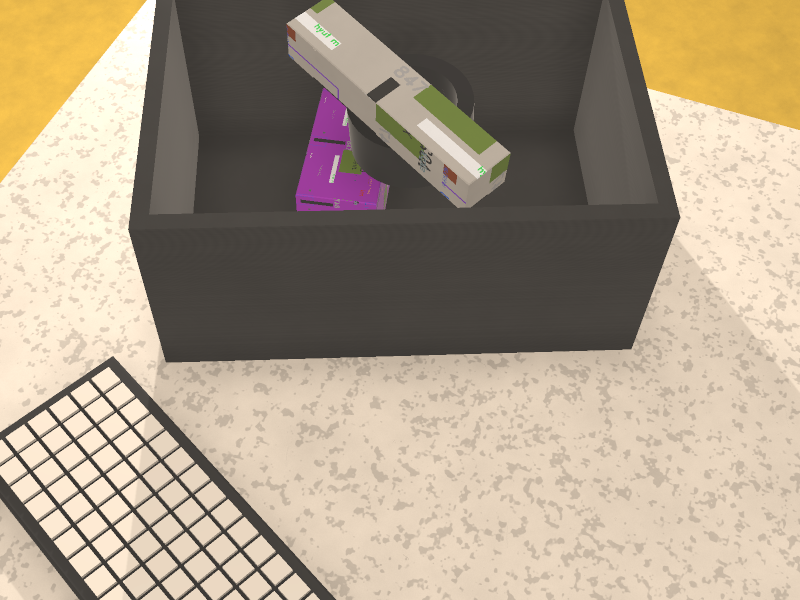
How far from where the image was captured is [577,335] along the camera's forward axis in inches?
34.18

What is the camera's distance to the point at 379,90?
81.7 centimetres

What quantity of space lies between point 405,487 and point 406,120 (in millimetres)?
275

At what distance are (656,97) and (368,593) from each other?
57.4 cm

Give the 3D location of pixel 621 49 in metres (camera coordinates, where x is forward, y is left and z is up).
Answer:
(0.849, -0.174, 0.197)

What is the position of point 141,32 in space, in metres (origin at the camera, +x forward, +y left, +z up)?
(1.097, 0.263, 0.272)

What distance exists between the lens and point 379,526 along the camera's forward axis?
2.605ft

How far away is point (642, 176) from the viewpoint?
0.797m

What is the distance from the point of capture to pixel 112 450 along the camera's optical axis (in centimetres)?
80.5

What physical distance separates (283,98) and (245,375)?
268 mm

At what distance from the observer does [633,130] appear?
81.8 centimetres

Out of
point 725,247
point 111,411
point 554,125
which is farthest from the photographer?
point 554,125

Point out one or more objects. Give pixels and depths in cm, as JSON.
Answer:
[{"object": "box", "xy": [397, 104], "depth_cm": 81.2}]

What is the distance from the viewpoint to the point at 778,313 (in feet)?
3.001

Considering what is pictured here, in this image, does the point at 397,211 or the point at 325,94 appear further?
the point at 325,94

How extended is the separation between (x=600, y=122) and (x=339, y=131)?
0.731 ft

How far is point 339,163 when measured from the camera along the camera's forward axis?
89.8 centimetres

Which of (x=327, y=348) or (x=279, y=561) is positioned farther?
(x=327, y=348)
